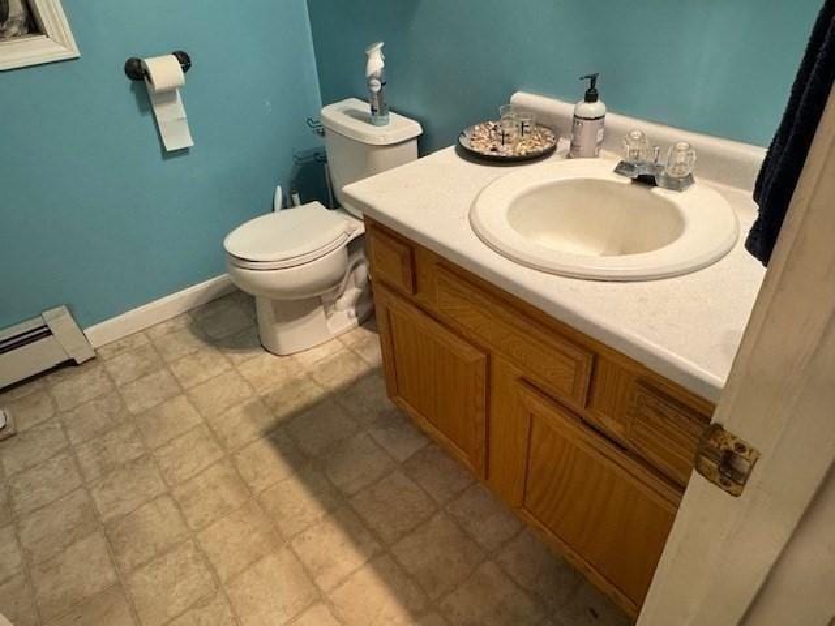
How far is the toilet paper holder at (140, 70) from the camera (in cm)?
186.9
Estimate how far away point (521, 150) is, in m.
1.400
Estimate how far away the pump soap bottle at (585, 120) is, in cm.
127.1
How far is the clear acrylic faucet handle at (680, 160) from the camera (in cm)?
113.8
